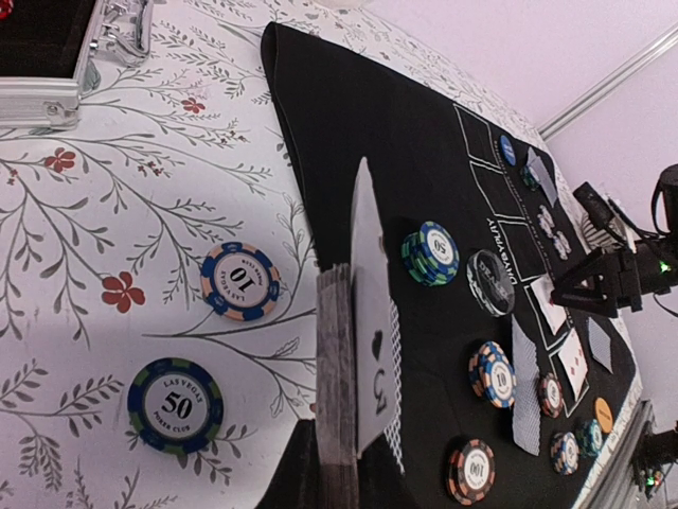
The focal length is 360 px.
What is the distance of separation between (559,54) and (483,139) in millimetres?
432

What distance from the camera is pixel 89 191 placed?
0.141 metres

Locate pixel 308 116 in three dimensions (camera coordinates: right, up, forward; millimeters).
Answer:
(-19, 96, 248)

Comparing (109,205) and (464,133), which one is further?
(464,133)

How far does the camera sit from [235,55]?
0.804 ft

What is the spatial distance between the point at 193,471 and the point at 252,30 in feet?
1.066

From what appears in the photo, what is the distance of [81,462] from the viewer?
0.094 metres

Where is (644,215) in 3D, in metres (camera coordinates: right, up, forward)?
(0.715, 0.079, 0.622)

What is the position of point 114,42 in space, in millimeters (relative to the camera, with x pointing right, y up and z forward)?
(-126, 118, 157)

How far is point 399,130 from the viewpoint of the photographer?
309mm

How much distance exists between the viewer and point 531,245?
15.66 inches

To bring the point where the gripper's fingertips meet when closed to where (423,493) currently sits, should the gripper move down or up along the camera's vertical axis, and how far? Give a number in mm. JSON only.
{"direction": "down", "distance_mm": 84}

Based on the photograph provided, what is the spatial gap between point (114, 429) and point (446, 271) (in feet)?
0.684

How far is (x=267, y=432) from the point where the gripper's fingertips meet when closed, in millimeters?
63

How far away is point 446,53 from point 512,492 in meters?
0.668

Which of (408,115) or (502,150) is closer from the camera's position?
(408,115)

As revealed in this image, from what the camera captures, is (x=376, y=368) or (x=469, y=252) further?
(x=469, y=252)

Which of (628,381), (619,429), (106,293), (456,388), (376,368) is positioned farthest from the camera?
(628,381)

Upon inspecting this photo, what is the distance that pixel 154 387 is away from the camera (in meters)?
0.123

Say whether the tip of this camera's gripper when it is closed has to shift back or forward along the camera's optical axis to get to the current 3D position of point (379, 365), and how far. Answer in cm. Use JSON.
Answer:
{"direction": "back", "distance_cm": 2.0}

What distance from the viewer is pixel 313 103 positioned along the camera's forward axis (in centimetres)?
25.5

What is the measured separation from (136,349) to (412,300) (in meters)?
0.167

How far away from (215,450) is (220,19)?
0.314 m

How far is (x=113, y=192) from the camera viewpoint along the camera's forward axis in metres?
0.149

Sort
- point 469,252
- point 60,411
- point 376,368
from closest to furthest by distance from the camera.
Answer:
point 376,368 < point 60,411 < point 469,252

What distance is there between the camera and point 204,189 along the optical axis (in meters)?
0.180

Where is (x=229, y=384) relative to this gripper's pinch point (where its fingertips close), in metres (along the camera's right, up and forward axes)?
(-0.046, -0.006, 0.050)
